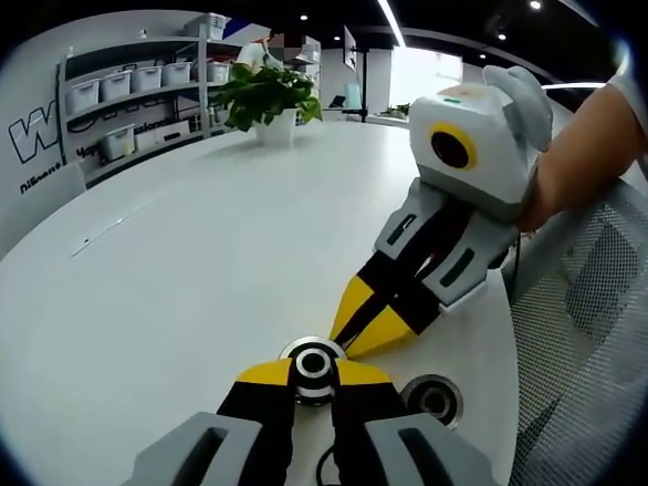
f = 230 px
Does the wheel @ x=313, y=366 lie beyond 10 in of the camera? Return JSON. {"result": false}
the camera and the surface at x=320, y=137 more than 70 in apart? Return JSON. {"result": false}
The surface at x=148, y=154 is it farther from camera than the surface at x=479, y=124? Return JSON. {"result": true}
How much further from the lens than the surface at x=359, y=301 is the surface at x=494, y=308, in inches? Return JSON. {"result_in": 1.4}
